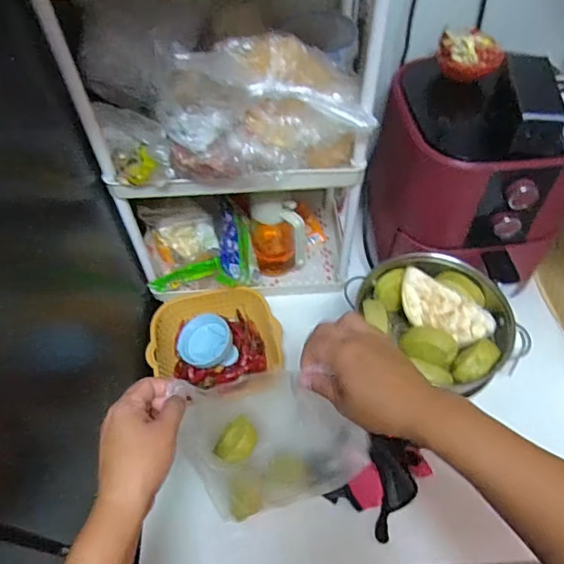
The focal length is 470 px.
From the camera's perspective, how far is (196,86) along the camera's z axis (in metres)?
0.53

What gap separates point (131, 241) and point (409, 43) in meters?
0.48

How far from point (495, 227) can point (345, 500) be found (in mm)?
401

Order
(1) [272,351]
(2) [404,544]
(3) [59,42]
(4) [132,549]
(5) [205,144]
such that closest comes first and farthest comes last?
(4) [132,549], (3) [59,42], (5) [205,144], (2) [404,544], (1) [272,351]

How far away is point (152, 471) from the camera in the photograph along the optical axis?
0.38 meters

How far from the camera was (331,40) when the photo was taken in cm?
63.4

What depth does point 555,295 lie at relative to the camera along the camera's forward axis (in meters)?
0.75

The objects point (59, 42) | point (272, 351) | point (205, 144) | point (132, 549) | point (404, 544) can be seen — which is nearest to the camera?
point (132, 549)

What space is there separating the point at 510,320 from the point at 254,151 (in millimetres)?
348

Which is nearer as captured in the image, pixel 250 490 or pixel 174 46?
pixel 174 46

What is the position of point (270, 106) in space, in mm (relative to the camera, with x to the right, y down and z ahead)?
(-13, -194, 517)

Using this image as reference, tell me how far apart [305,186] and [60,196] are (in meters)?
0.30

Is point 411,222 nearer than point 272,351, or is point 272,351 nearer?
point 411,222

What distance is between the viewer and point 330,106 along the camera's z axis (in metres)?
0.51

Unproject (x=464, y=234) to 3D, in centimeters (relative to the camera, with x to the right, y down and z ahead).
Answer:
(24.0, -6.3, 62.3)

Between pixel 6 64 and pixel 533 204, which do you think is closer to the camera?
pixel 6 64

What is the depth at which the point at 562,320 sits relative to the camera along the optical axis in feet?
2.44

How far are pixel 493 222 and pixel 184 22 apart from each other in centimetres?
43.7

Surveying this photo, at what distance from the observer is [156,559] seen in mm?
586

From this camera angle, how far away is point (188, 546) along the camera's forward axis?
598 mm

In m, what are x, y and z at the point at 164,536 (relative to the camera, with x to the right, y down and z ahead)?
(-0.148, 0.319, 0.595)

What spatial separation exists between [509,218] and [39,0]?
0.56 meters

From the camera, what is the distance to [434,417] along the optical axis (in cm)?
36.3
